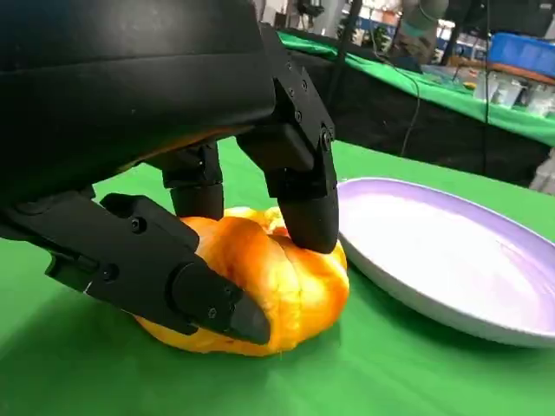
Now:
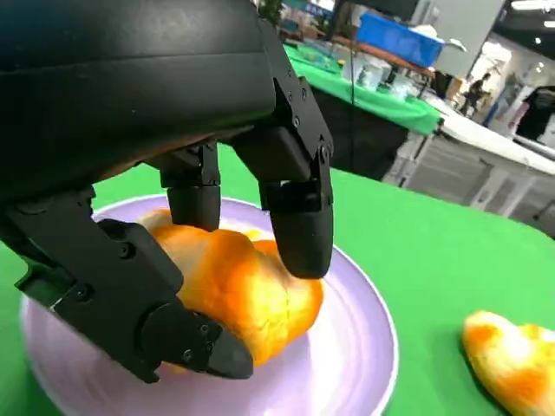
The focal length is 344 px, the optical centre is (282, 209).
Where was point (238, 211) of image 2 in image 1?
[428, 195]
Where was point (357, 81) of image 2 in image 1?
[491, 99]
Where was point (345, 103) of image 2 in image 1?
[478, 122]
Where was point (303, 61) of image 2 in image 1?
[432, 84]
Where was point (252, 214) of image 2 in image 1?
[440, 198]
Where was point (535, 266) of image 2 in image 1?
out of view
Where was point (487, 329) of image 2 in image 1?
out of view
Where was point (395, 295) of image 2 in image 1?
out of view
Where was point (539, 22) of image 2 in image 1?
out of view
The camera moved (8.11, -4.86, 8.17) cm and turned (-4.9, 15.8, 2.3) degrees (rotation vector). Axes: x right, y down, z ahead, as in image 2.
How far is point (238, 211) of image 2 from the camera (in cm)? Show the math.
Same point in image 1: (428, 195)
Lens distortion: small
Without the rotation = (428, 195) rotated by (4.9, -15.8, -2.3) degrees = (325, 164)
Shift in x = 325 − 238 = 87 px
Pixels from centre = 325 − 282 = 43 px
Depth = (focal length × move right − pixels from centre × move ahead) / shift = (344 × 8.11 − 43 × 8.17) / 87 = (2789.84 − 351.31) / 87 = 2438.53 / 87 = 28.0 cm
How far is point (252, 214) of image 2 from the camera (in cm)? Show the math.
Same point in image 1: (440, 198)
Lens distortion: small
Without the rotation = (440, 198) rotated by (4.9, -15.8, -2.3) degrees = (335, 166)
Shift in x = 335 − 252 = 83 px
Pixels from centre = 335 − 282 = 53 px
Depth = (focal length × move right − pixels from centre × move ahead) / shift = (344 × 8.11 − 53 × 8.17) / 83 = (2789.84 − 433.01) / 83 = 2356.83 / 83 = 28.4 cm
